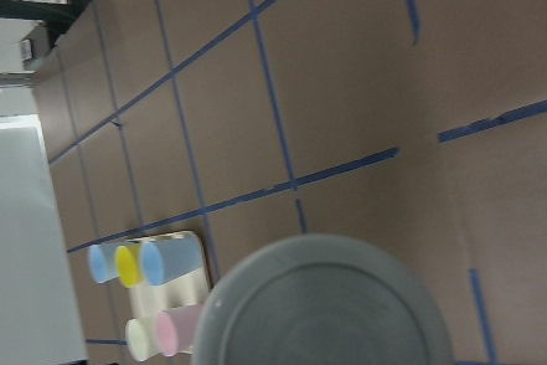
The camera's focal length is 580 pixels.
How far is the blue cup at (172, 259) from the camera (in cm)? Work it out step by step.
True span ≈ 10.4 cm
Opposite edges: (142, 265), (201, 255)
Span in the image = √((201 - 142)² + (265 - 255)²) = 60 px
Distance = focal length × true span / span in the image = 580 × 10.4 / 60 = 100.5 cm
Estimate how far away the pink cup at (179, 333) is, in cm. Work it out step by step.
True span ≈ 7.0 cm
Opposite edges: (179, 308), (179, 351)
Span in the image = 351 - 308 = 43 px
Distance = focal length × true span / span in the image = 580 × 7.0 / 43 = 94.4 cm
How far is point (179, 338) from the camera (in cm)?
93.3
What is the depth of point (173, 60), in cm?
97.0
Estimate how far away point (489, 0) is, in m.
0.53
